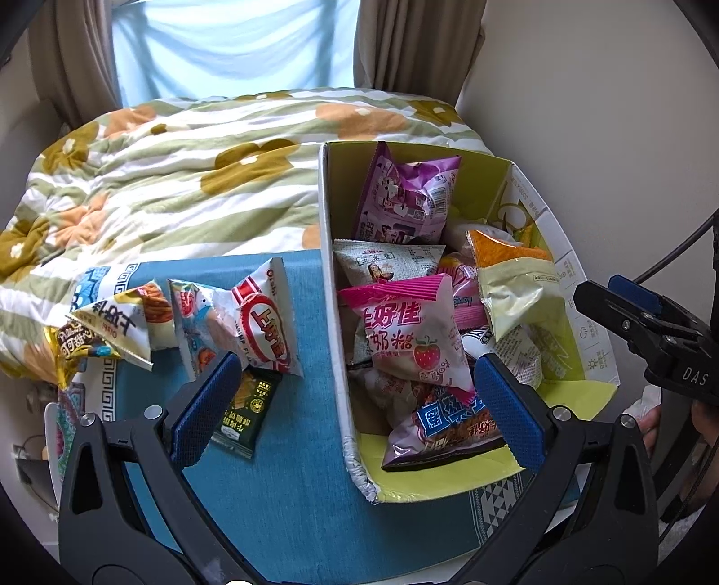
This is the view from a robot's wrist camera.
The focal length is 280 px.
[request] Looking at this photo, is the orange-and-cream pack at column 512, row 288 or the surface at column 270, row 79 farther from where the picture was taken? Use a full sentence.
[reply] In terms of distance to the camera, between the orange-and-cream pack at column 512, row 288 and the surface at column 270, row 79 the larger belongs to the surface at column 270, row 79.
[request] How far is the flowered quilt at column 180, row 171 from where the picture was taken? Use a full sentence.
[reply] Looking through the camera, the flowered quilt at column 180, row 171 is about 66 centimeters away.
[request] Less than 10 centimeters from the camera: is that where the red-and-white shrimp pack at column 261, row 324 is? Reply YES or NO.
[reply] NO
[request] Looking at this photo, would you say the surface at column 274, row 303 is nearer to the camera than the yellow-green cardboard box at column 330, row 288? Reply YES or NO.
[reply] NO
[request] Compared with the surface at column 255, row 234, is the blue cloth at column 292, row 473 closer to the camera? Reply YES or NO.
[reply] YES
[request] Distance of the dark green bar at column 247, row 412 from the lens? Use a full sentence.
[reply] Along the camera's viewing axis, the dark green bar at column 247, row 412 is 23 centimeters out.
